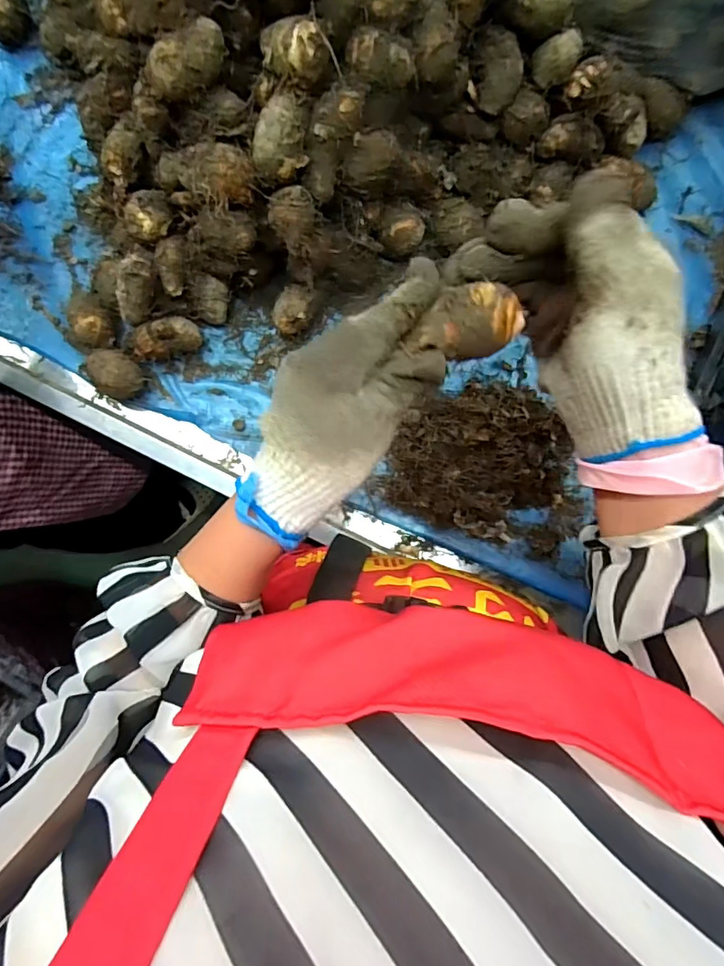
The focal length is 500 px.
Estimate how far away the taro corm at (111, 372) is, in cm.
50.1
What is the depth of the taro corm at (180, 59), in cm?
36.1
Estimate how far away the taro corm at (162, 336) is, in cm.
49.7
